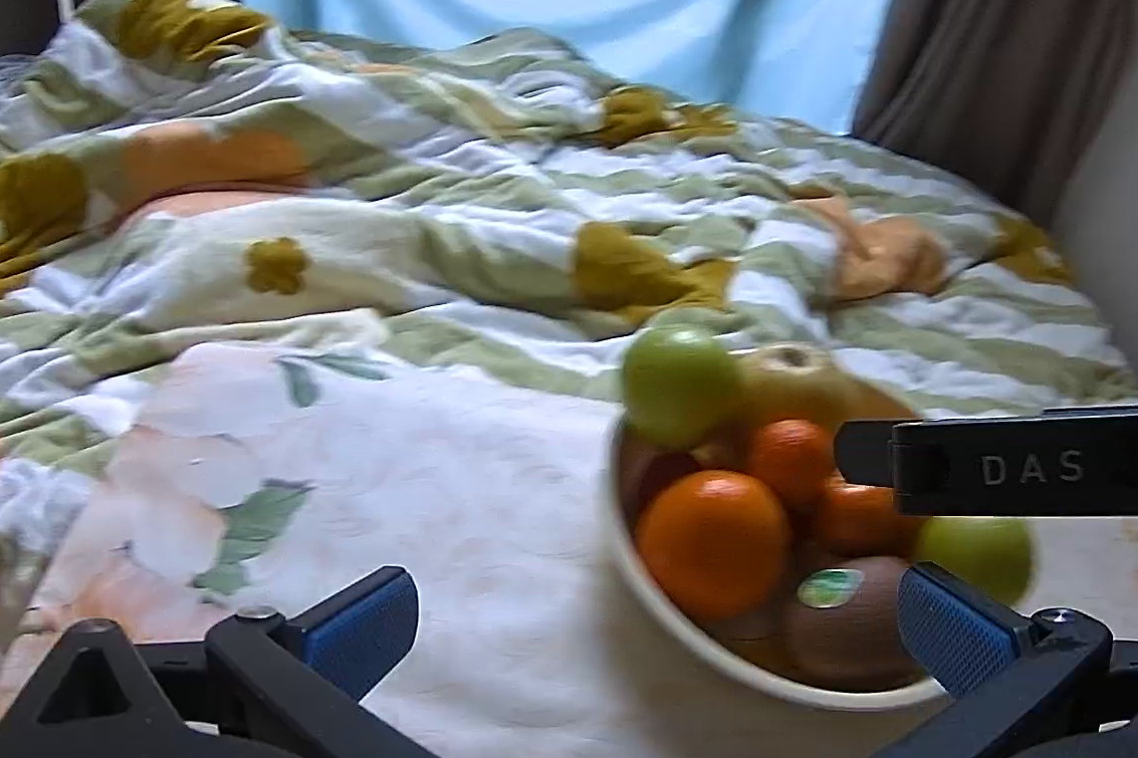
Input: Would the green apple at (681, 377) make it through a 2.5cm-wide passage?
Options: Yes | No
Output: No
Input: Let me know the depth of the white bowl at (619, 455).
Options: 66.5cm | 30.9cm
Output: 30.9cm
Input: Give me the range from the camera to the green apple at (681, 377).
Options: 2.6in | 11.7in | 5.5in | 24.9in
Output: 11.7in
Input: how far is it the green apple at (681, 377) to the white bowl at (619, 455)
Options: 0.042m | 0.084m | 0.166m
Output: 0.042m
